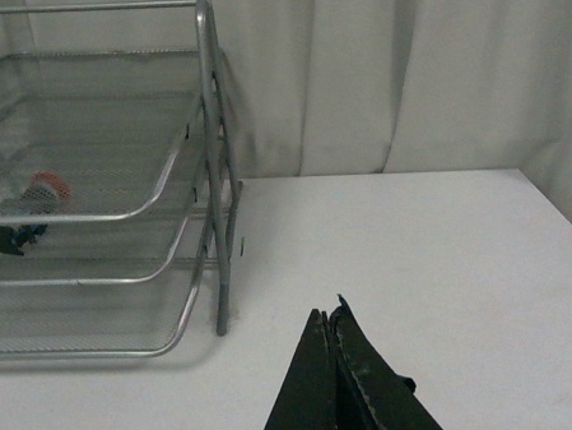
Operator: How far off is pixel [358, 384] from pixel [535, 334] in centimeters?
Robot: 44.2 centimeters
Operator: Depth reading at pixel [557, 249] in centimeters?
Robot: 56.2 centimeters
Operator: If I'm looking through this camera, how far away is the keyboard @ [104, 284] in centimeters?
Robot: I'd need a view that shows the keyboard, and this one doesn't.
